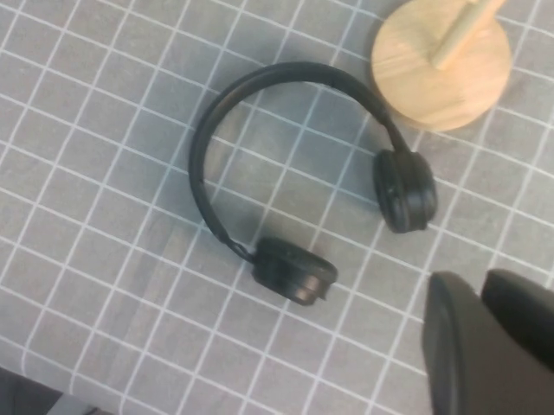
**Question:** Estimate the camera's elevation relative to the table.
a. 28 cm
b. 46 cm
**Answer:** b

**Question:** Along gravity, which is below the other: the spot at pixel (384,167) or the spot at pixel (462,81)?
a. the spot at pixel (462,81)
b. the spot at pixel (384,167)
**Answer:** a

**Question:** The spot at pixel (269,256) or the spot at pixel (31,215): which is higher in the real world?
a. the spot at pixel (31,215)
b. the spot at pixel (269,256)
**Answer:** b

